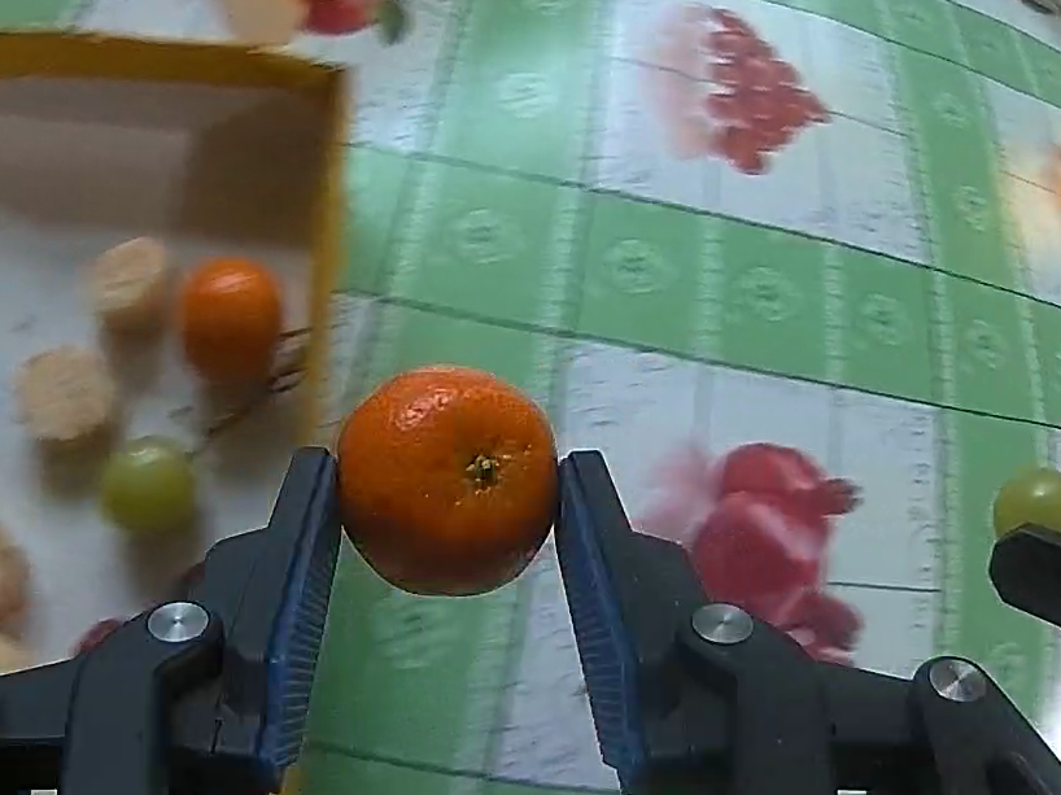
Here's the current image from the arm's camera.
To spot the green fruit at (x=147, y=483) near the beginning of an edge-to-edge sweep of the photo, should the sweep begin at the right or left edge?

left

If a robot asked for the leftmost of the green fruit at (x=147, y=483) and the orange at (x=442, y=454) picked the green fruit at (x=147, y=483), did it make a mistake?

no

